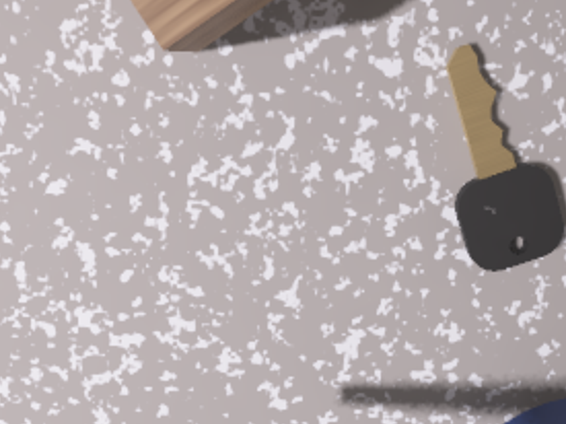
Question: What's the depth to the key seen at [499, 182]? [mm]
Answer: 182 mm

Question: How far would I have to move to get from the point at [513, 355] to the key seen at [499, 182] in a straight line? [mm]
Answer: 42 mm

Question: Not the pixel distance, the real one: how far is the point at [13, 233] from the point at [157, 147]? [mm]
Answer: 39 mm

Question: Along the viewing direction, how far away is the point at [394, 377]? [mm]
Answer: 194 mm

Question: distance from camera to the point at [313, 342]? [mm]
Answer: 193 mm

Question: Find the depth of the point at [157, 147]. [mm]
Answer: 184 mm

